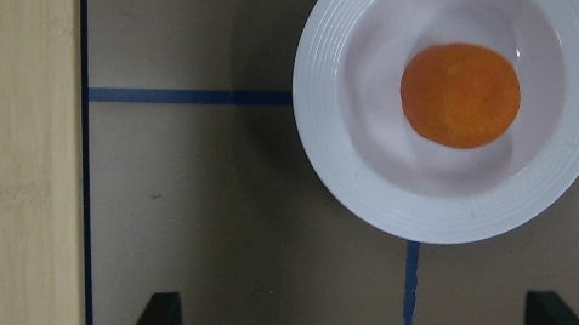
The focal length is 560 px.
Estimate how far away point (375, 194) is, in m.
0.388
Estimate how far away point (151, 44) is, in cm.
38.5
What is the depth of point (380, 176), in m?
0.392
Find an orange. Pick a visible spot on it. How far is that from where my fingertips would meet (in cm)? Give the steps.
Where the fingertips would meet: at (347, 307), depth ≈ 16.0 cm
Orange: at (459, 85), depth ≈ 33.9 cm
Ahead = object depth − fingertip depth = 33.9 − 16.0 = 17.9 cm
Right of the fingertips ≈ 8.1 cm
Down from the fingertips ≈ -6.9 cm
Distance = √(ahead² + right² + down²) = √(17.9² + 8.1² + (-6.9)²) = 20.8 cm
